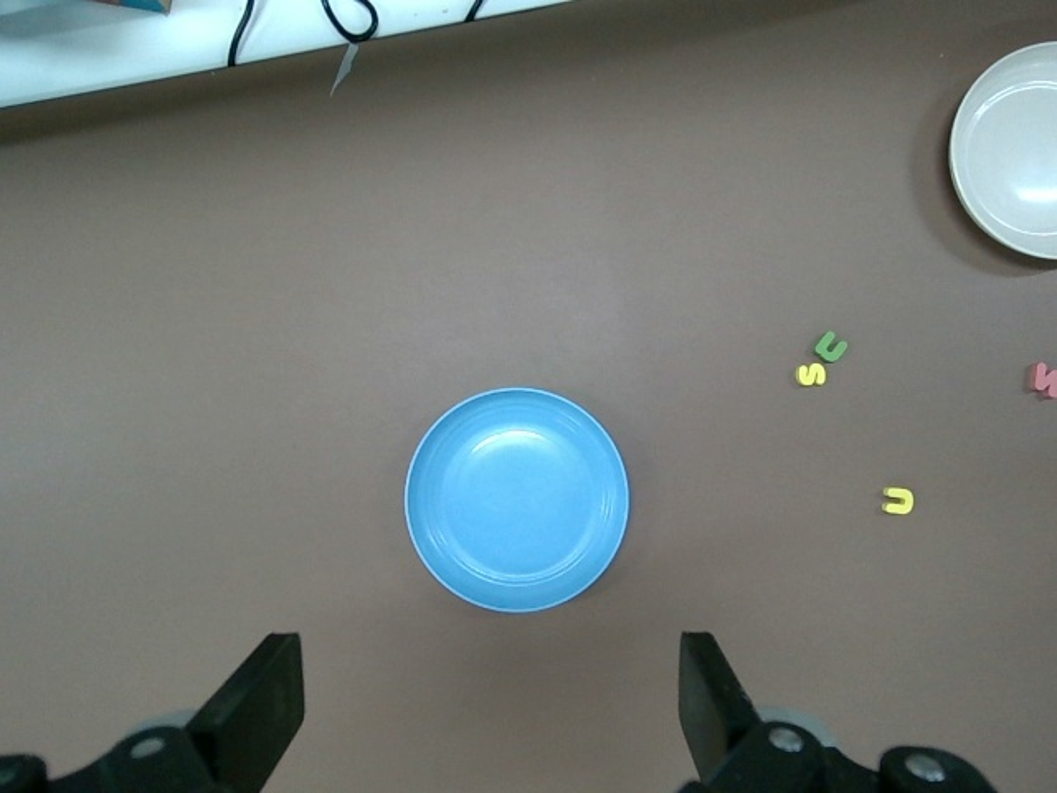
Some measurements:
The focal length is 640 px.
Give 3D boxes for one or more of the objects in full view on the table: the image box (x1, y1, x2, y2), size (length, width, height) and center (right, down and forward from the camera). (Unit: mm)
blue plate: [405, 388, 629, 613], [193, 193, 18], [-10, 92, 578] mm

